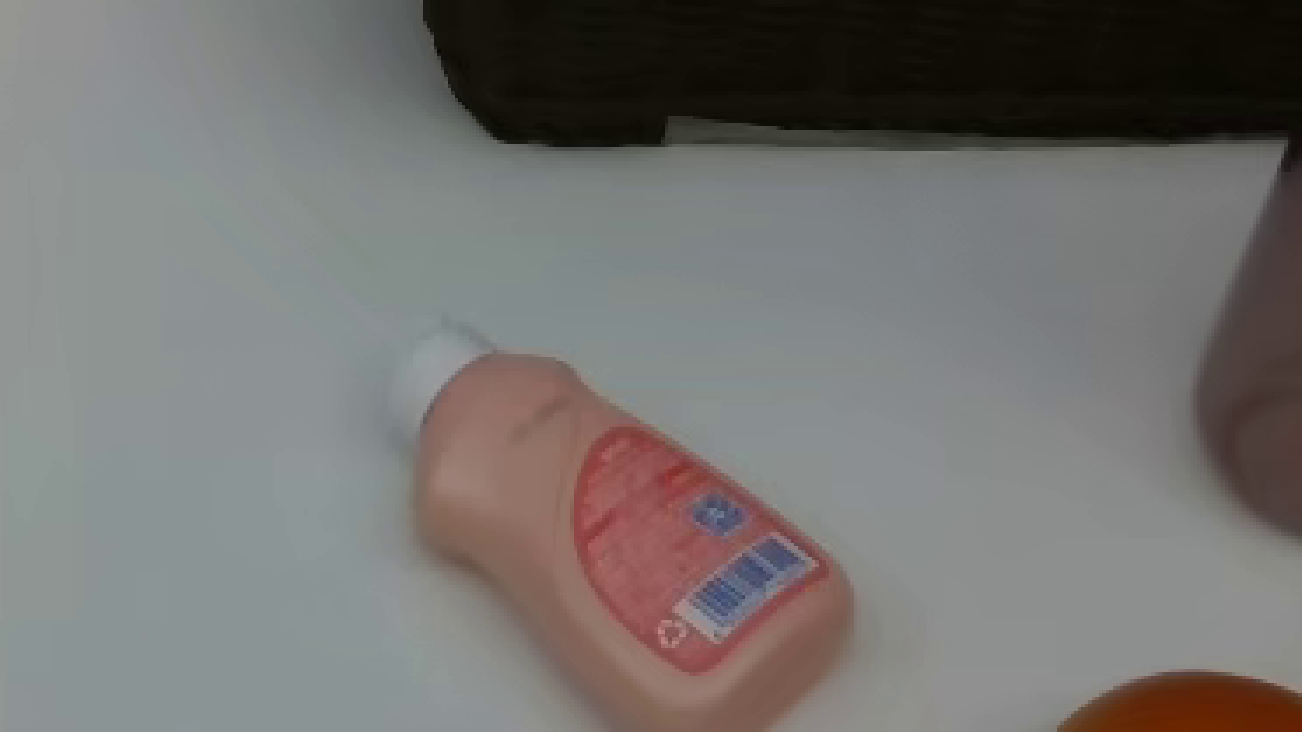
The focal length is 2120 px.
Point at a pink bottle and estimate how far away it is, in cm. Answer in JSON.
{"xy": [670, 590], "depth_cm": 40.9}
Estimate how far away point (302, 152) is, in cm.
53.0
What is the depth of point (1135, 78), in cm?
50.8
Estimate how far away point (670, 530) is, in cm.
41.9
